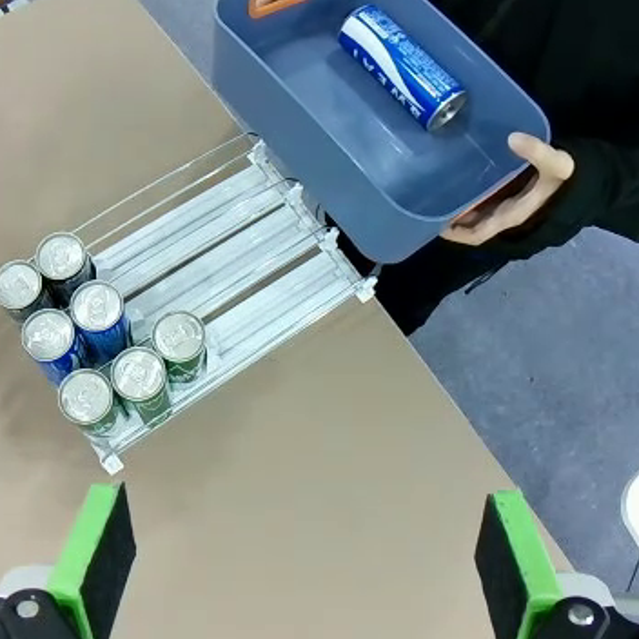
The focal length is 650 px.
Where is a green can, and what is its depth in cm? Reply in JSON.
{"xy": [178, 333], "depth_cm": 61.4}
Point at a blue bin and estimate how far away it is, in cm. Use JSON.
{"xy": [429, 182], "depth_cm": 60.7}
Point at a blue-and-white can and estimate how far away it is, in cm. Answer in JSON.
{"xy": [409, 73], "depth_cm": 58.1}
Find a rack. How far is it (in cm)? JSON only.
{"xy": [218, 242], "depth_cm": 79.3}
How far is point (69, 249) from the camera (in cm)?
63.7
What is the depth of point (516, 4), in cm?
56.4
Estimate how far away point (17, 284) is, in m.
0.617
